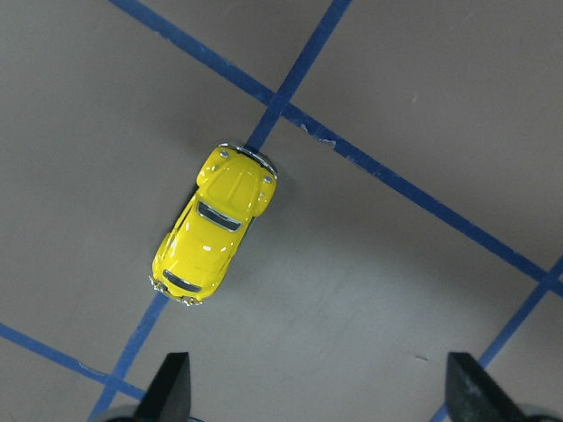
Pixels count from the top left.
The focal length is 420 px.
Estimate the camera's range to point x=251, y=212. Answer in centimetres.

26.4 centimetres

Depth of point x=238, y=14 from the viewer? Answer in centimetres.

26.0 centimetres

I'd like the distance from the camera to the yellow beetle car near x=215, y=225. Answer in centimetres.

25.7 centimetres

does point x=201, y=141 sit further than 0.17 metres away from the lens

Yes

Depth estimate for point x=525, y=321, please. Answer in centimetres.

32.5 centimetres

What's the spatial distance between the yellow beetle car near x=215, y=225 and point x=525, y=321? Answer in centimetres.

25.2 centimetres

